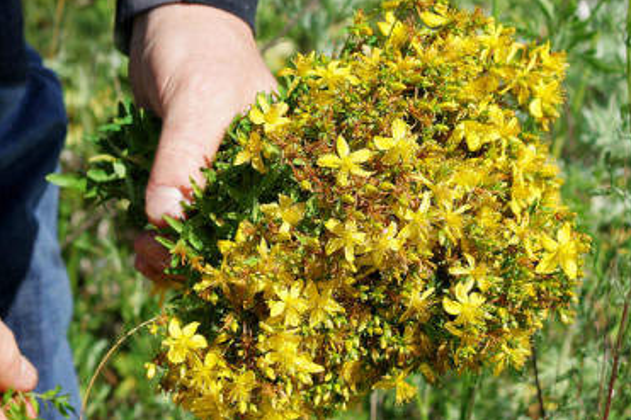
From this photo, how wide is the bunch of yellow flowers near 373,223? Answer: About 0.200 metres
